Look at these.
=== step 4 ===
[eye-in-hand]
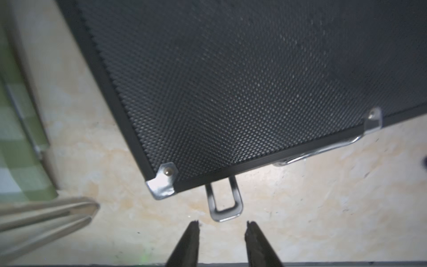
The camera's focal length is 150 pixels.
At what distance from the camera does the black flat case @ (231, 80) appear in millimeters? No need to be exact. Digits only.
84
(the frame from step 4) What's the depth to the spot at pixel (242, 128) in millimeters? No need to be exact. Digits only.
89
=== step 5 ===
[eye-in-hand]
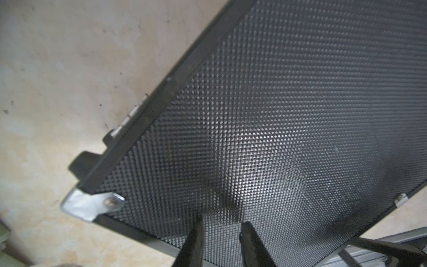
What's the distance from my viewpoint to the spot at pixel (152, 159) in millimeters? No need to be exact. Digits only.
66
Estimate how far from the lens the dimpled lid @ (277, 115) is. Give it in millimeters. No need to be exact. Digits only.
73
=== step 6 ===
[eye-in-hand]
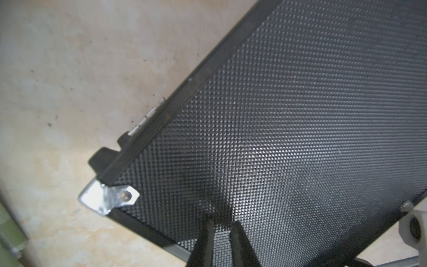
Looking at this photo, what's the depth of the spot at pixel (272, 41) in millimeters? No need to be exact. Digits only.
66
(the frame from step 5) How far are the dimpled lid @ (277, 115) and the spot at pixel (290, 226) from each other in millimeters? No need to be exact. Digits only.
80
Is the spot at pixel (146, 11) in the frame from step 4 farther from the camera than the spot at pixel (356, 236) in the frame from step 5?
No.
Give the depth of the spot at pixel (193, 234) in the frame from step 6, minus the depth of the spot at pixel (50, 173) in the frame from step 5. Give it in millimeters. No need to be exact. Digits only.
-33
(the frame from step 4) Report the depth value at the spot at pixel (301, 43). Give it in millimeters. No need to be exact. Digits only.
83
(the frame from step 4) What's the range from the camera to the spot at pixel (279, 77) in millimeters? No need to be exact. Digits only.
86
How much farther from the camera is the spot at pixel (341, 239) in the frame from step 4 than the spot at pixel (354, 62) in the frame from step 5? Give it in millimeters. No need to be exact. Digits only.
147
